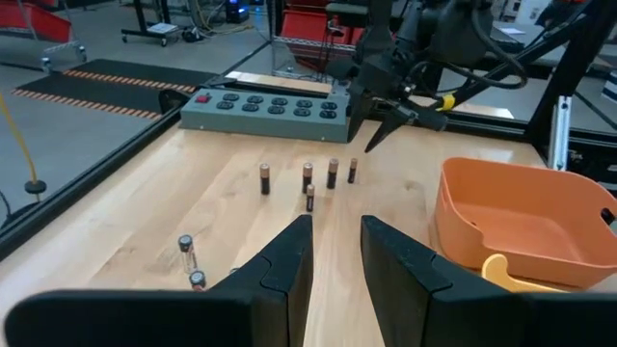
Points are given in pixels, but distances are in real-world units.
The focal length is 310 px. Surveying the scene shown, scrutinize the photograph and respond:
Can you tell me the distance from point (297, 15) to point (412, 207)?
8.573 feet

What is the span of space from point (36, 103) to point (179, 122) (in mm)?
2830

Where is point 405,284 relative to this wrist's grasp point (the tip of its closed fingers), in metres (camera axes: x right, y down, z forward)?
(0.011, 0.005, -0.040)

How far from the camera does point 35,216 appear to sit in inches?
15.82

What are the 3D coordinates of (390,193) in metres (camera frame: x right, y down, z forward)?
(0.130, 0.027, 0.507)

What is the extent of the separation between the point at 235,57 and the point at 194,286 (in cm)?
395.5

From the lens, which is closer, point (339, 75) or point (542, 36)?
point (339, 75)

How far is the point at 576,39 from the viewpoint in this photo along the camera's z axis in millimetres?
555

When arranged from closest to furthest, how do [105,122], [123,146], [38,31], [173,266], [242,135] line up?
[173,266]
[123,146]
[242,135]
[105,122]
[38,31]

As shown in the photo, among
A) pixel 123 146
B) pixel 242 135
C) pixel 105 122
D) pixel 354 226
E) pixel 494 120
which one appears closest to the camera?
pixel 354 226

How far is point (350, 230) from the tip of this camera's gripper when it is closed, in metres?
0.333

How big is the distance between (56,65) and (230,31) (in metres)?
2.414

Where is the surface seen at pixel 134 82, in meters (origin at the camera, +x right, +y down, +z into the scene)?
(-1.736, -0.928, 3.048)

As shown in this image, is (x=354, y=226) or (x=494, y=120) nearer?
(x=354, y=226)

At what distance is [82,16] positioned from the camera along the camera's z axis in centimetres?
508.0

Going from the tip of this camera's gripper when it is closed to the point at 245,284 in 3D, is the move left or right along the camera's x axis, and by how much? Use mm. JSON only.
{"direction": "left", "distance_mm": 23}

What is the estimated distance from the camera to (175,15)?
16.190 feet

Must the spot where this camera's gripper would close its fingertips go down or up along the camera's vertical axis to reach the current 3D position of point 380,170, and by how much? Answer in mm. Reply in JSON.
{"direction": "up", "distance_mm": 31}

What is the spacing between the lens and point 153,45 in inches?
159.96

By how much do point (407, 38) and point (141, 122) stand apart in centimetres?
249.7

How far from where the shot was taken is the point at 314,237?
421 millimetres

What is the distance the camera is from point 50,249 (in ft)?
1.249

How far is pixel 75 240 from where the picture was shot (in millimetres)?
394

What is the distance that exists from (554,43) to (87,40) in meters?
5.117

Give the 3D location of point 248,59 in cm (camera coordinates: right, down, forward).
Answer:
(-69.3, -130.0, 344.6)

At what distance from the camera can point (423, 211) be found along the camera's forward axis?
474 millimetres

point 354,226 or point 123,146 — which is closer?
point 354,226
